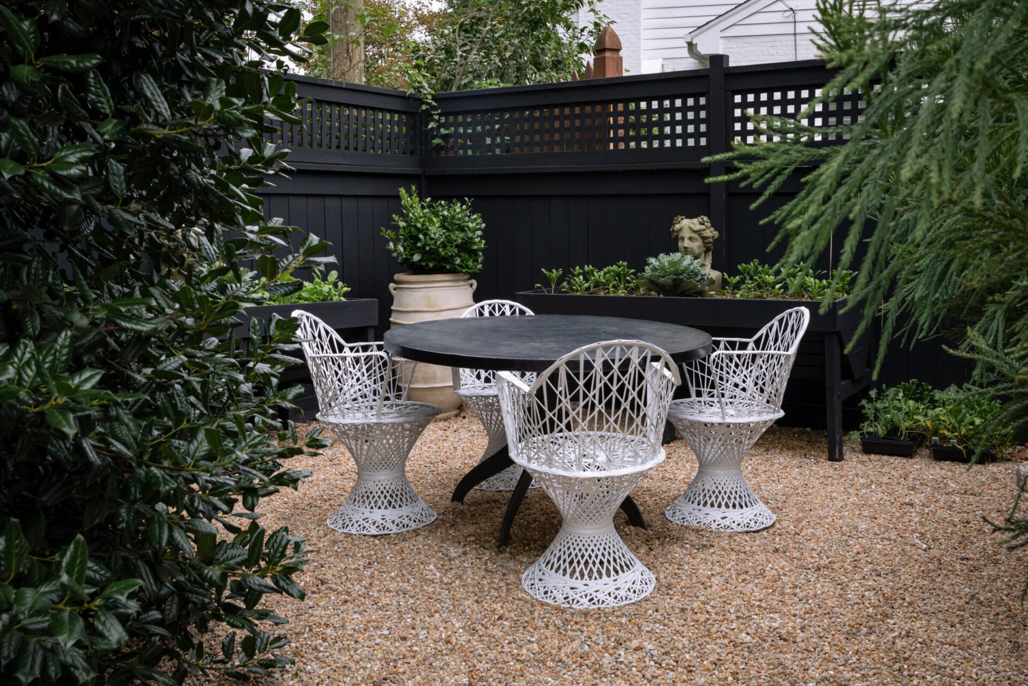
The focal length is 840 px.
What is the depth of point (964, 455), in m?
4.30
